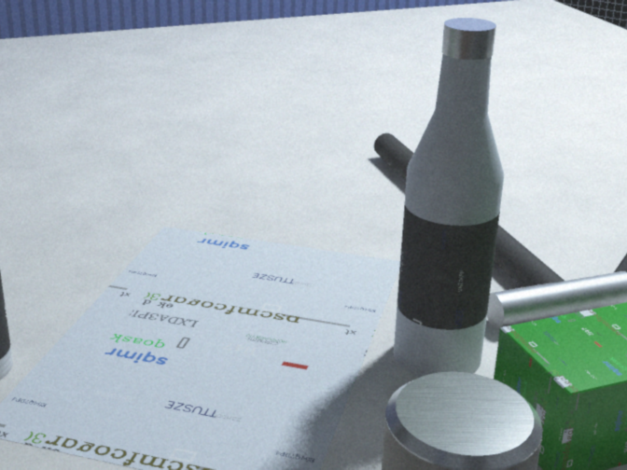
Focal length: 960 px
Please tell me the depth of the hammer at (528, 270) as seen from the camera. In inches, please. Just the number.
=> 28.9
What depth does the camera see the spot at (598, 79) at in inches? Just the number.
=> 48.8
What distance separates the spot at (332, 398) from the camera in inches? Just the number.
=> 24.4
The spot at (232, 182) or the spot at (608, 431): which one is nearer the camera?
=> spot at (608, 431)
